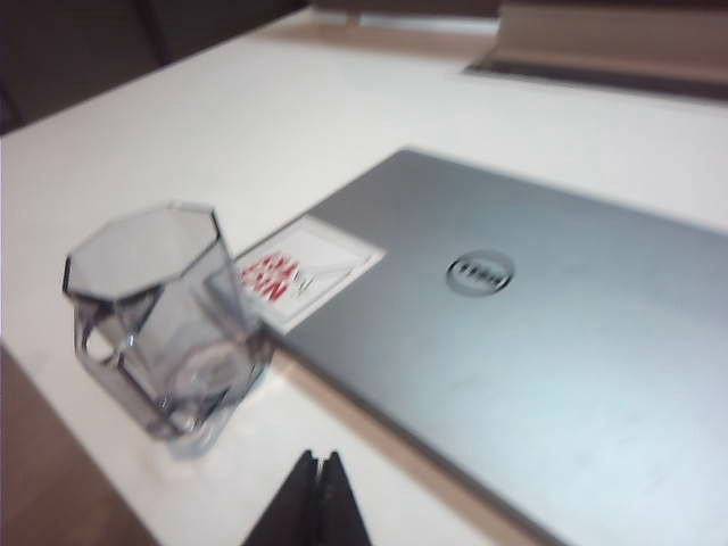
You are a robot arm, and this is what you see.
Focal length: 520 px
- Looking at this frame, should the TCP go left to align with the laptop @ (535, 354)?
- no
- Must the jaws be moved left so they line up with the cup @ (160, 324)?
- yes
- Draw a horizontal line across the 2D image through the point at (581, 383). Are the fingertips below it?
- yes
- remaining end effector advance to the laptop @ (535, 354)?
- 5.8 in
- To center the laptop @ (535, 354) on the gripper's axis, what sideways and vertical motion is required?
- 3.6 in to the right, 3.8 in down
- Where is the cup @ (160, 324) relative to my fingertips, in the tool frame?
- 3.6 in to the left, 2.6 in down, 5.1 in forward
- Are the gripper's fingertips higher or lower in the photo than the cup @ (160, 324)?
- lower
